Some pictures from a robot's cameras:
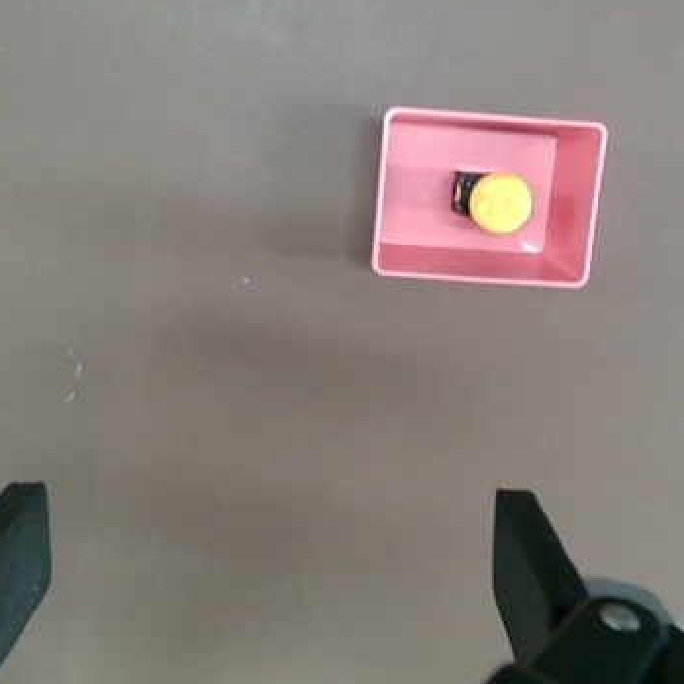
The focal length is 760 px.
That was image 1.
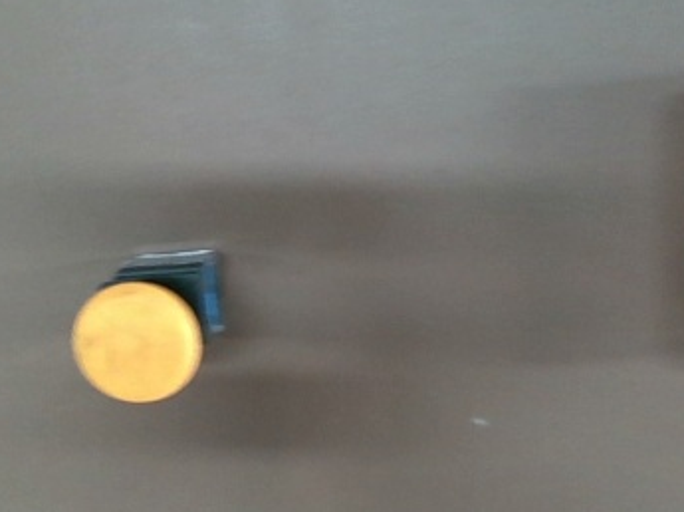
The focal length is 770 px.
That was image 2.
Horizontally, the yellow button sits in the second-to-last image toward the right.
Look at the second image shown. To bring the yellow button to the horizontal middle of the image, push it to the right.
